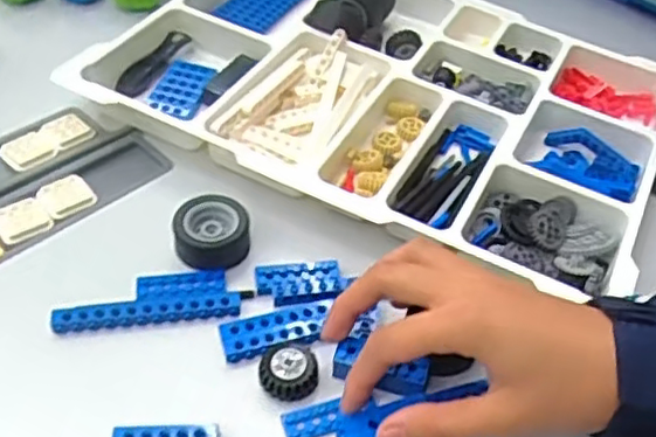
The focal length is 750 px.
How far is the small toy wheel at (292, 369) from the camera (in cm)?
37.8
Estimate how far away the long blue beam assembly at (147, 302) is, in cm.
40.3
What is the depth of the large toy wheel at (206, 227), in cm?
42.9
